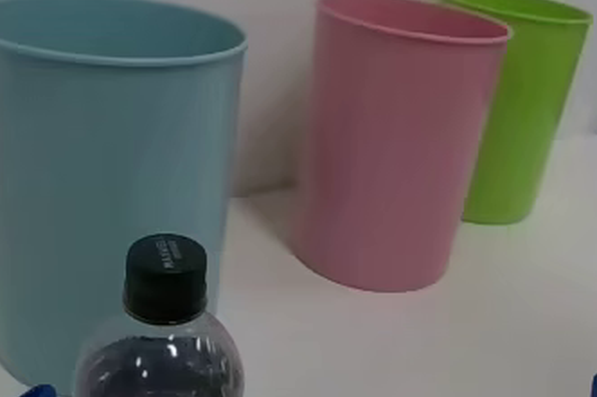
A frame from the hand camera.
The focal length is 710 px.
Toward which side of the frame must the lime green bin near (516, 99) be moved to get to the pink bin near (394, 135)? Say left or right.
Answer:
left
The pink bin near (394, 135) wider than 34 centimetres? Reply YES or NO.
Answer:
NO.
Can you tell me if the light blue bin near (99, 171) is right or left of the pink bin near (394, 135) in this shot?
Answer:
left
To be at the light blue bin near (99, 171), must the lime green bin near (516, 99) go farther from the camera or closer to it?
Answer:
closer
